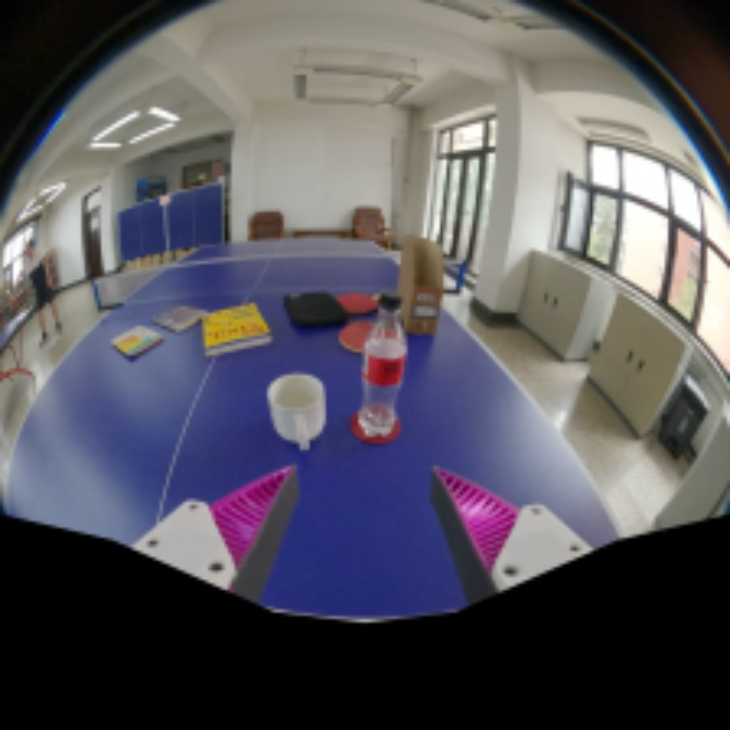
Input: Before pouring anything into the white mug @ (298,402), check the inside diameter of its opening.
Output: approximately 84 millimetres
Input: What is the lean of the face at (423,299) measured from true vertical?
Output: approximately 2°
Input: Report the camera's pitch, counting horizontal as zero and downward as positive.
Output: approximately 33°
